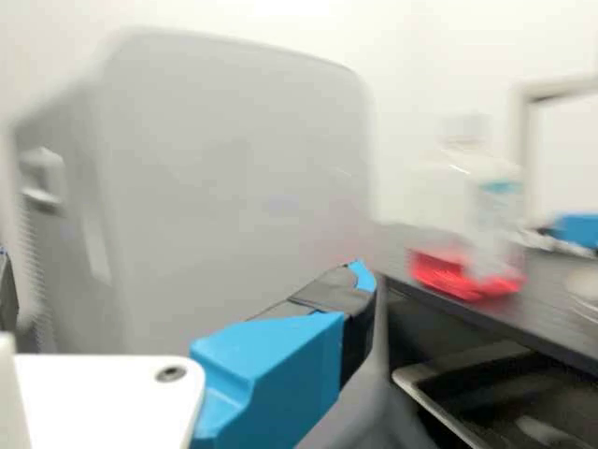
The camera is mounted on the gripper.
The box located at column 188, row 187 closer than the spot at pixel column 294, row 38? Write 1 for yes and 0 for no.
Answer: 1
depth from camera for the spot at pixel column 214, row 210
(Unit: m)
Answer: 0.29 m
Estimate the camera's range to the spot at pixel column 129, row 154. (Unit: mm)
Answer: 265 mm
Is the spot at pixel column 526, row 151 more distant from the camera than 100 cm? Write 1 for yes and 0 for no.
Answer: 0
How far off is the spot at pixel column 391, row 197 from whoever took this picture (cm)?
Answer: 121 cm
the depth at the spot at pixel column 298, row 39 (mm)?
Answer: 1048 mm
